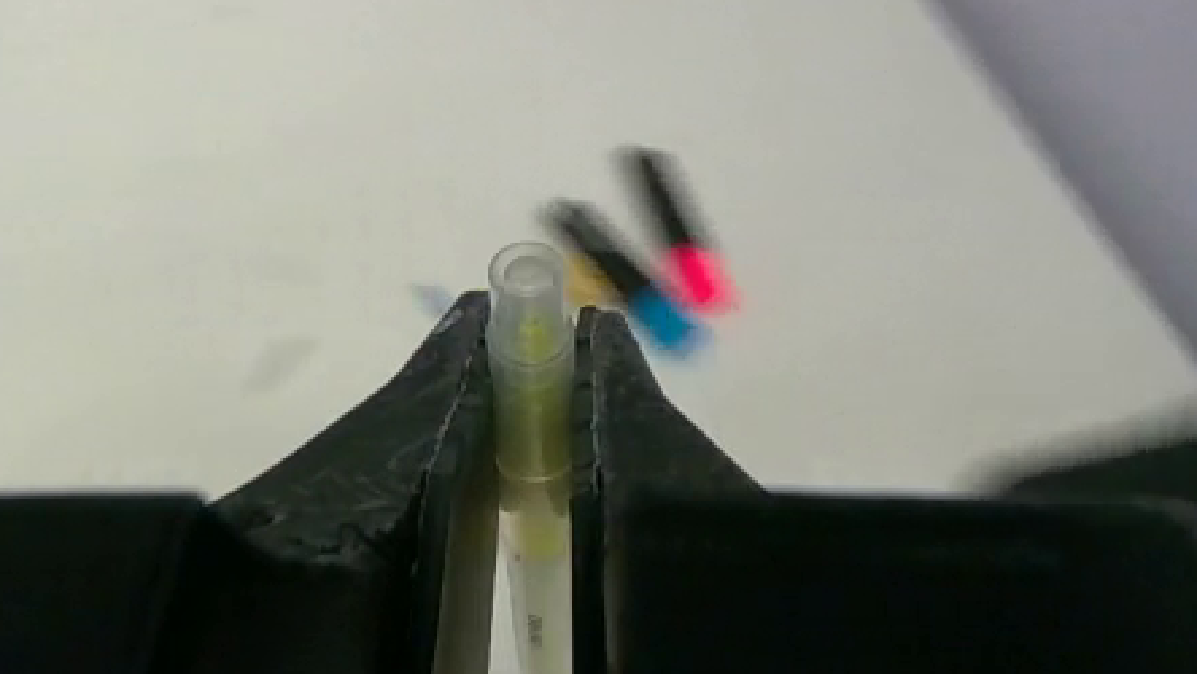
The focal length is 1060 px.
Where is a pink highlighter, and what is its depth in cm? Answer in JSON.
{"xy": [696, 273], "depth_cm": 59.9}
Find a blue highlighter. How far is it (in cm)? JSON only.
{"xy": [570, 219], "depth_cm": 59.2}
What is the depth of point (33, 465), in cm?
44.3
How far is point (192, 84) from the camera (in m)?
0.568
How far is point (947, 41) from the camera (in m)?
0.820
